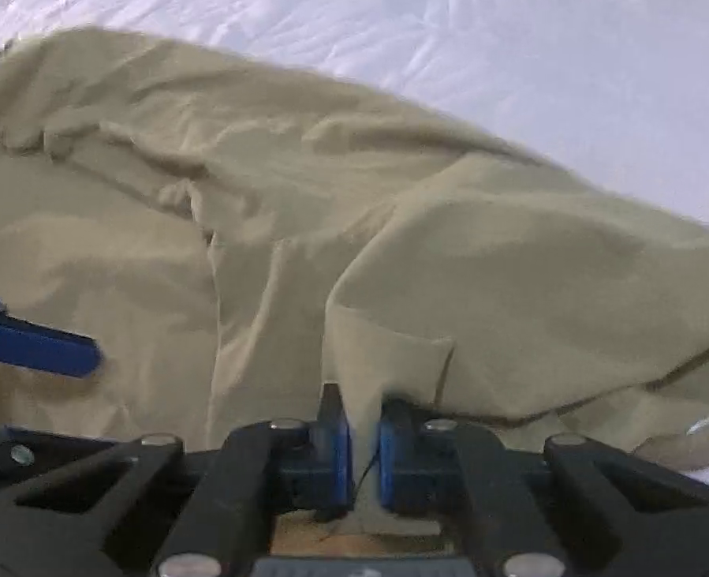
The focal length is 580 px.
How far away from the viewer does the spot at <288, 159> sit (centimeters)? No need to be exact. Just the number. 28
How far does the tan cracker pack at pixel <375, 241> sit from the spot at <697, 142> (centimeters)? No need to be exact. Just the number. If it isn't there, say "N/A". N/A
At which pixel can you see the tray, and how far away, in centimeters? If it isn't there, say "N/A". N/A
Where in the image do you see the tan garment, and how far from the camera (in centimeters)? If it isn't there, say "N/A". <210, 201>, 26 centimetres
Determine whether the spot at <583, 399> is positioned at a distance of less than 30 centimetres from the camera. yep
